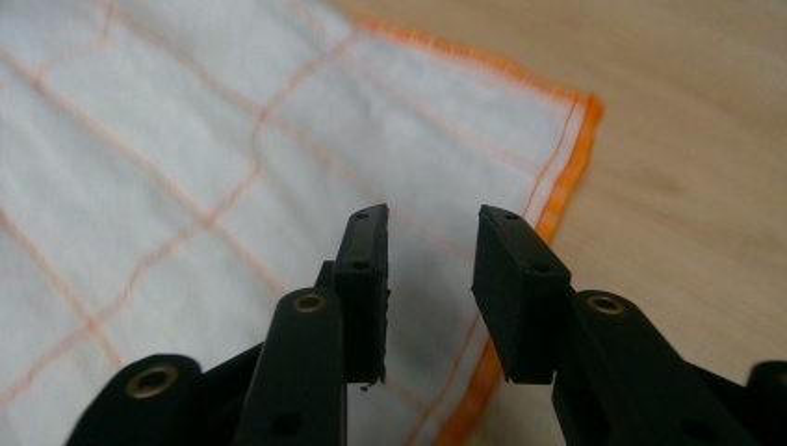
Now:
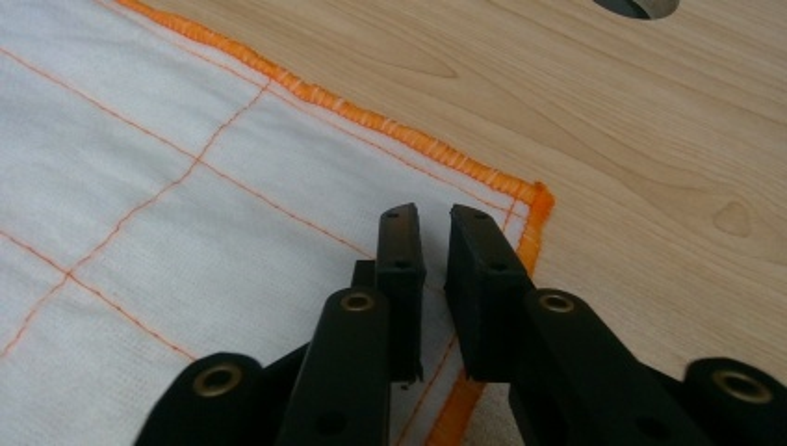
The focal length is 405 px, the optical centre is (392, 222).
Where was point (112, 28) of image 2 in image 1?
out of view
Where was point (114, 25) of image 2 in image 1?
out of view
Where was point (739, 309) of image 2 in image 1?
out of view
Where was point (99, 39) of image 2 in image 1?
out of view
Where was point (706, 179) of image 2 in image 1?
out of view
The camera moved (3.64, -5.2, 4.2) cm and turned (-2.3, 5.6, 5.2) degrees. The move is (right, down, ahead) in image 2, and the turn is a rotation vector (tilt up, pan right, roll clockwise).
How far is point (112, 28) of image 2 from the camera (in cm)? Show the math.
Match in image 1: out of view, so can't triangulate
Depth by eye ~ 14.6 cm
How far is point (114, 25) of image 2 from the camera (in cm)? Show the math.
Match in image 1: out of view, so can't triangulate
Depth by eye ~ 14.6 cm
